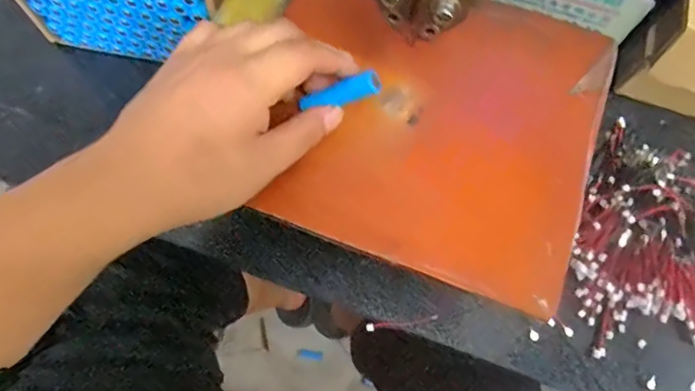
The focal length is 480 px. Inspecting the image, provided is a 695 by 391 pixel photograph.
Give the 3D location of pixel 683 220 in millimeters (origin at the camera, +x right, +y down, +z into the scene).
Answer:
(276, 20, 391)

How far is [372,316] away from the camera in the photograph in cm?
36.9

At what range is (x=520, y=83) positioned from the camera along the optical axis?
0.311 metres

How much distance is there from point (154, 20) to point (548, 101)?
0.305m

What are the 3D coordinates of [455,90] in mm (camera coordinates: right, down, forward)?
(70, -68, 307)

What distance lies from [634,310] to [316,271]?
9.80 inches

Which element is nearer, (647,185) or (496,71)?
(496,71)

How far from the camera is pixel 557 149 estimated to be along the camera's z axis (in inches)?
11.77

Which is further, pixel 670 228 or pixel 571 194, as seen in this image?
pixel 670 228

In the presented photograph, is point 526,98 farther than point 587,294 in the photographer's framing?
No

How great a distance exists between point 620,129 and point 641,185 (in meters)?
0.065

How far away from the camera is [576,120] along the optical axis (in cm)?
30.4

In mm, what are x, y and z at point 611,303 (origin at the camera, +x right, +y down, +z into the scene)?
(205, 84, 370)

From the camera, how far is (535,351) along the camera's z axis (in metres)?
0.361

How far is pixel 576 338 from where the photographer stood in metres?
0.365

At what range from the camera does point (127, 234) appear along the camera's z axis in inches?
9.75

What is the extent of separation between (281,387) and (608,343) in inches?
31.67

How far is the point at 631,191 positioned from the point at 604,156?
0.149ft

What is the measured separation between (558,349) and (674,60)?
0.799ft

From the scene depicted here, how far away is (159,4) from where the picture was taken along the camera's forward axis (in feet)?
1.192

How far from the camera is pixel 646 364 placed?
358 millimetres
